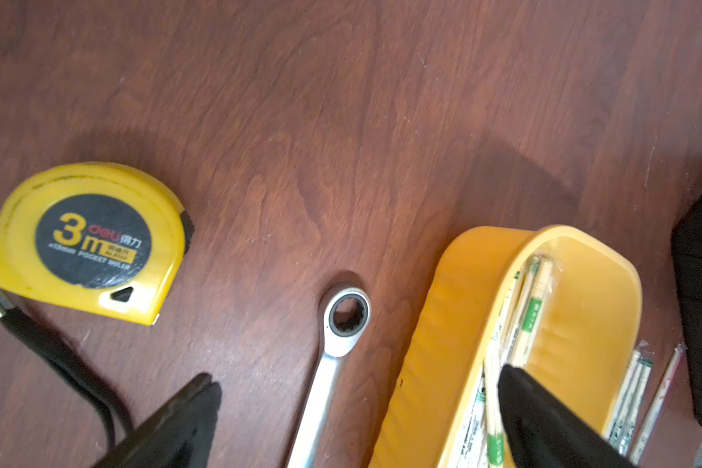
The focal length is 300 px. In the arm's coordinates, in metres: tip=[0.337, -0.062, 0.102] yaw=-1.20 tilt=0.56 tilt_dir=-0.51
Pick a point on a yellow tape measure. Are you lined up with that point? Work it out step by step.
Yellow tape measure: pixel (91, 237)
Spot straight below the gripper: (299, 280)
Error right in the picture ~ -0.084 m
Error up in the picture ~ 0.038 m
Picture right, in the arm's axes = (cos(yaw), sin(yaw)) = (cos(-1.20), sin(-1.20)) = (0.362, -0.932)
Picture up, in the arm's axes = (-sin(yaw), cos(yaw)) = (0.932, 0.362)
Move = error right * picture right + error up * picture up = -0.084 * (0.362, -0.932) + 0.038 * (0.932, 0.362) = (0.005, 0.092) m
New position = tip + move = (0.337, -0.062) + (0.005, 0.092) = (0.342, 0.030) m
Distance to move = sqrt(0.005**2 + 0.092**2) = 0.092 m
Lined up (within 0.02 m)? 0.092 >= 0.02, so no
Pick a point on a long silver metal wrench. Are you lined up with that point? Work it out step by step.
Long silver metal wrench: pixel (340, 331)
Spot straight below the gripper: (299, 280)
Error right in the picture ~ 0.023 m
Error up in the picture ~ -0.030 m
Picture right, in the arm's axes = (cos(yaw), sin(yaw)) = (cos(-1.20), sin(-1.20)) = (0.362, -0.932)
Picture up, in the arm's axes = (-sin(yaw), cos(yaw)) = (0.932, 0.362)
Move = error right * picture right + error up * picture up = 0.023 * (0.362, -0.932) + (-0.030) * (0.932, 0.362) = (-0.020, -0.032) m
New position = tip + move = (0.337, -0.062) + (-0.020, -0.032) = (0.317, -0.094) m
Distance to move = sqrt((-0.020)**2 + (-0.032)**2) = 0.038 m
Lined up (within 0.02 m)? 0.038 >= 0.02, so no
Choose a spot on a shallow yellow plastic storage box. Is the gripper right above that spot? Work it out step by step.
Shallow yellow plastic storage box: pixel (582, 351)
Spot straight below the gripper: (299, 280)
Error right in the picture ~ 0.232 m
Error up in the picture ~ -0.084 m
Picture right, in the arm's axes = (cos(yaw), sin(yaw)) = (cos(-1.20), sin(-1.20)) = (0.362, -0.932)
Picture up, in the arm's axes = (-sin(yaw), cos(yaw)) = (0.932, 0.362)
Move = error right * picture right + error up * picture up = 0.232 * (0.362, -0.932) + (-0.084) * (0.932, 0.362) = (0.006, -0.247) m
New position = tip + move = (0.337, -0.062) + (0.006, -0.247) = (0.343, -0.309) m
Distance to move = sqrt(0.006**2 + (-0.247)**2) = 0.247 m
Lined up (within 0.02 m)? 0.247 >= 0.02, so no
